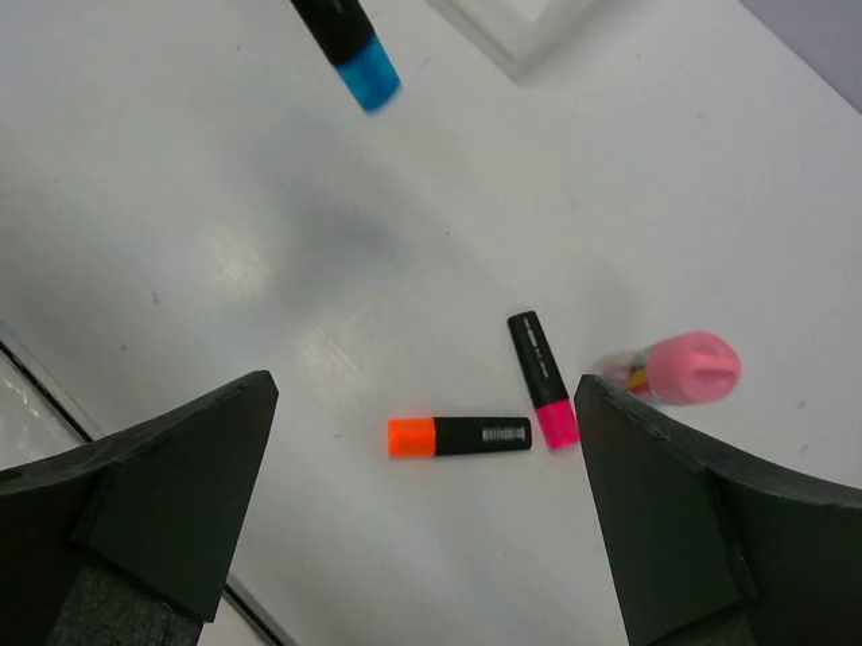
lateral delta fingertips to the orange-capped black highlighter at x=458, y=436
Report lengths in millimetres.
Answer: 16 millimetres right.
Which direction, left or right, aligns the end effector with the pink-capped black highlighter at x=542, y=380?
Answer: Right.
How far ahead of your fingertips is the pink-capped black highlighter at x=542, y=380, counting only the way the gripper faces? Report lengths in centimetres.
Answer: Around 14.0 centimetres.
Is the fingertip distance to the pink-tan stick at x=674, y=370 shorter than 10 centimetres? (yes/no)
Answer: No.
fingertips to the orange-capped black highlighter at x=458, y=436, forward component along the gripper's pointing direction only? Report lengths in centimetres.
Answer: Around 9.7 centimetres.
